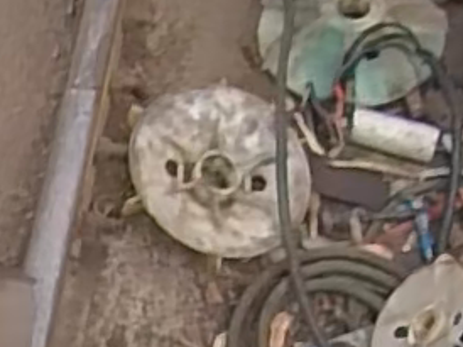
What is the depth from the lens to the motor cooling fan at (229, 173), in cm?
108.5
